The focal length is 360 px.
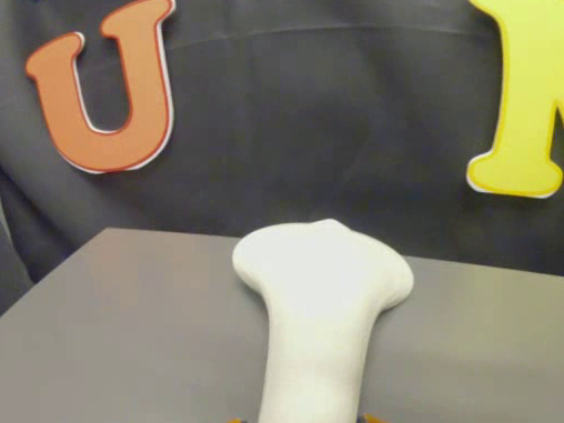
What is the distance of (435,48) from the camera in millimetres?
305

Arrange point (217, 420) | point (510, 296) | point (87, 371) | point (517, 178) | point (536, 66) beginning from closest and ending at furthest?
point (217, 420), point (87, 371), point (510, 296), point (536, 66), point (517, 178)

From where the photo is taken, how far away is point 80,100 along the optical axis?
16.74 inches

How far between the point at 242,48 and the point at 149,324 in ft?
1.105

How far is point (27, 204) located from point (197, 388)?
1.901 ft

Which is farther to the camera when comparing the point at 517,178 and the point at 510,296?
the point at 517,178

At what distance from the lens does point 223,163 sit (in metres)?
0.435

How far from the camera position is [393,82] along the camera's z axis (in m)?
0.337

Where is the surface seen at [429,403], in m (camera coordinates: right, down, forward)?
(0.059, 0.085, 0.113)

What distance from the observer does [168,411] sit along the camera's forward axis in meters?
0.120

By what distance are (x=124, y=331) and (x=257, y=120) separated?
30.3 centimetres

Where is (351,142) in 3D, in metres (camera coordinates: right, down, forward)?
(0.073, -0.089, 0.382)

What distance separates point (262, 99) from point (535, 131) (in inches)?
11.73

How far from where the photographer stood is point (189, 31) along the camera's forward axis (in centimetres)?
35.9

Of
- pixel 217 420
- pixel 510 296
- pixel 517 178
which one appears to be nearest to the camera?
pixel 217 420

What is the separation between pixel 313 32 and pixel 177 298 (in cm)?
32.4

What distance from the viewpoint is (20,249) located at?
1.828ft

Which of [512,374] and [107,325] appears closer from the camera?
[512,374]

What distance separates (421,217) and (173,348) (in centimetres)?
33.3

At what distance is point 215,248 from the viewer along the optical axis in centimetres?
24.5

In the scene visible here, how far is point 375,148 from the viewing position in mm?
376

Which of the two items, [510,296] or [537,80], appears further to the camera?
[537,80]

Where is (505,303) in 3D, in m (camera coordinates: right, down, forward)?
(0.126, 0.054, 0.166)
